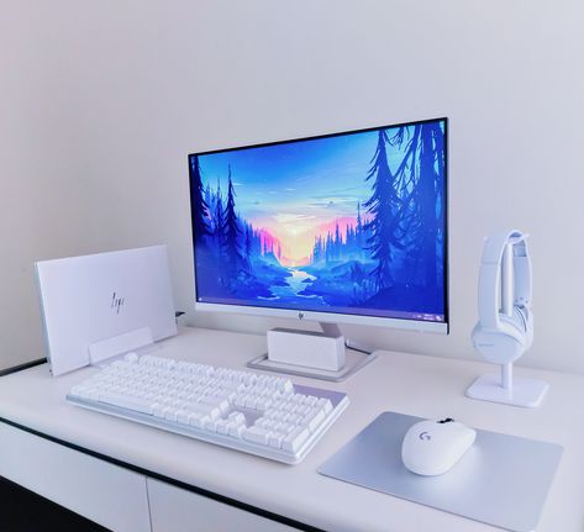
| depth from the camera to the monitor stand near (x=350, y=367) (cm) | 127.3 |
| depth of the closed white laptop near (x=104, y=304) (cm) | 139.0 |
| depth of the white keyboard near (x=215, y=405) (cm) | 105.9 |
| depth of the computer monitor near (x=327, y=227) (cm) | 124.1 |
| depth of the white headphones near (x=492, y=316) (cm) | 108.3 |
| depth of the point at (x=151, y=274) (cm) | 149.9 |
